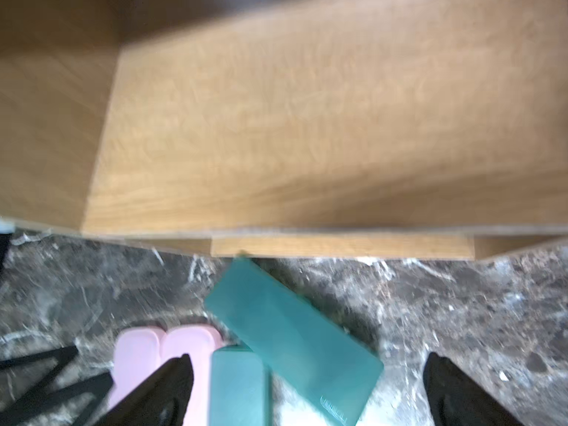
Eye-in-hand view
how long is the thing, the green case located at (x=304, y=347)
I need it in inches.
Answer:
Best guess, 7.4 inches.
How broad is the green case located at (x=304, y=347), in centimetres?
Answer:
About 7.2 centimetres across.
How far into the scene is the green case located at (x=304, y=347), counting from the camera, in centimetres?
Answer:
Around 25.2 centimetres.
